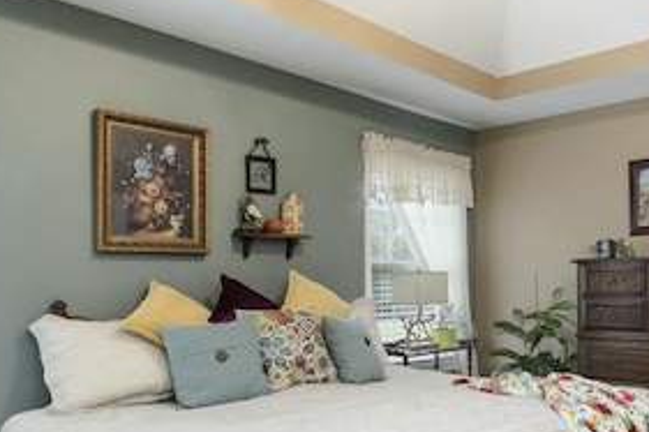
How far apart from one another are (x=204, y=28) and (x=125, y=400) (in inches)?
75.1

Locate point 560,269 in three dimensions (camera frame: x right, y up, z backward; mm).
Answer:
(1826, -407, -4767)

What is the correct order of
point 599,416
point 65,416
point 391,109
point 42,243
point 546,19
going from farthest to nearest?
1. point 391,109
2. point 546,19
3. point 42,243
4. point 65,416
5. point 599,416

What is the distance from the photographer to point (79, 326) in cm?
303

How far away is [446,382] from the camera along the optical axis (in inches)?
123

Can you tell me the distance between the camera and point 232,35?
3.71 m

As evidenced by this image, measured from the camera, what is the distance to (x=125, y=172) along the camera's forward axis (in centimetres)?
351

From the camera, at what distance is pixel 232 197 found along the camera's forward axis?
3943 mm

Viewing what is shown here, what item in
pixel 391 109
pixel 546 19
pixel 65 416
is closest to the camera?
pixel 65 416

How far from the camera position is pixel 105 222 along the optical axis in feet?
11.2

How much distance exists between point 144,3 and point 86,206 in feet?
3.26

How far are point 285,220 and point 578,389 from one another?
2.11 m

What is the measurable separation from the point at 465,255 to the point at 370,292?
1065mm

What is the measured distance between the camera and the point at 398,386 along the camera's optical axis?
302 centimetres

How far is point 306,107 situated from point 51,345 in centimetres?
213

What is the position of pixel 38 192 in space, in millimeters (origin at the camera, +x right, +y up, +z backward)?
(-1249, 85, -3266)

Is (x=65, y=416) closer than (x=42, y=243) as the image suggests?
Yes

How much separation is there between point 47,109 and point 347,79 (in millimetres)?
1762

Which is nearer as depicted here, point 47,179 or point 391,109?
point 47,179

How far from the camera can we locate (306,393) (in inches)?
116

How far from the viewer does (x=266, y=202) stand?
13.4 feet

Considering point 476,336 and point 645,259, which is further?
point 476,336

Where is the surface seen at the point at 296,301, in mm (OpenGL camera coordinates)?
(-134, -501, -3810)
